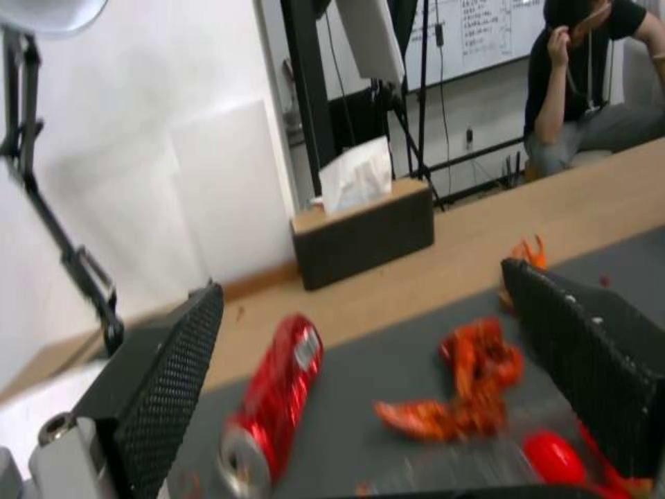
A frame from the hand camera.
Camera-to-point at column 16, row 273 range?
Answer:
The camera is 56.1cm from the point at column 16, row 273.
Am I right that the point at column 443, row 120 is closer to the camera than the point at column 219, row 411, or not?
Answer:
No
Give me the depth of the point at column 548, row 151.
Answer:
Roughly 153.2cm from the viewpoint.
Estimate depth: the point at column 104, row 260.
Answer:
Somewhere near 57.8cm.
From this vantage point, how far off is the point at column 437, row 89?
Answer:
247.7cm or so.
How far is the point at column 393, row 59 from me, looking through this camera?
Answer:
107.3cm, roughly.
